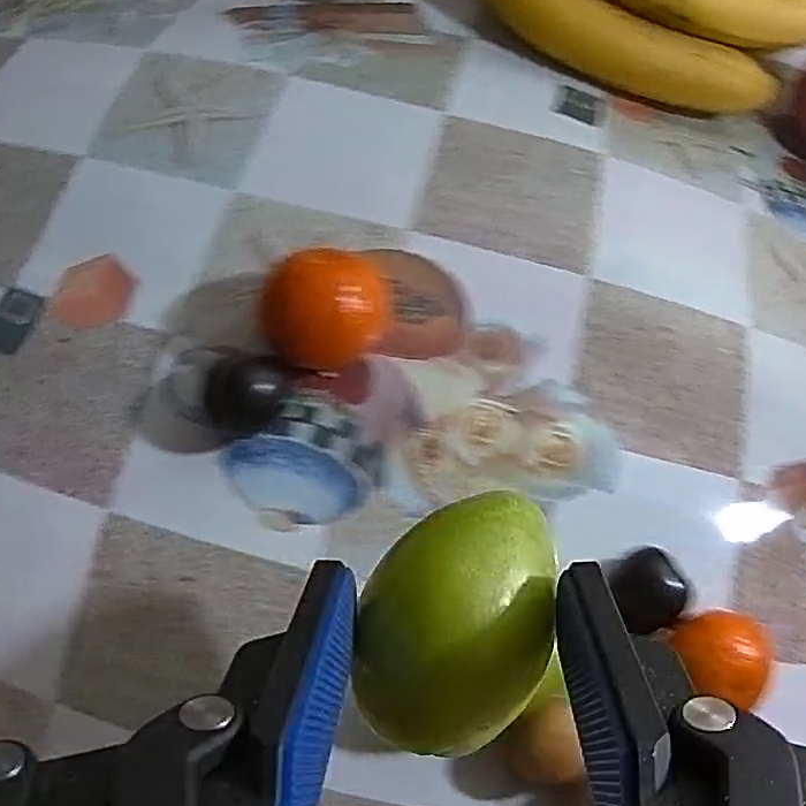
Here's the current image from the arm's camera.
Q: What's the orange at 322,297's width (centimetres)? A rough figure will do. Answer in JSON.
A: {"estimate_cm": 4}
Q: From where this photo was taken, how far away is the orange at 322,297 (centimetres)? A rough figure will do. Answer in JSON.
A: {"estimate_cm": 20}
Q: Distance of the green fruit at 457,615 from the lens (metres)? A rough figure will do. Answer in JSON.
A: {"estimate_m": 0.11}
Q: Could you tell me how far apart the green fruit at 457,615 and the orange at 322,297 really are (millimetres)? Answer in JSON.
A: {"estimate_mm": 116}
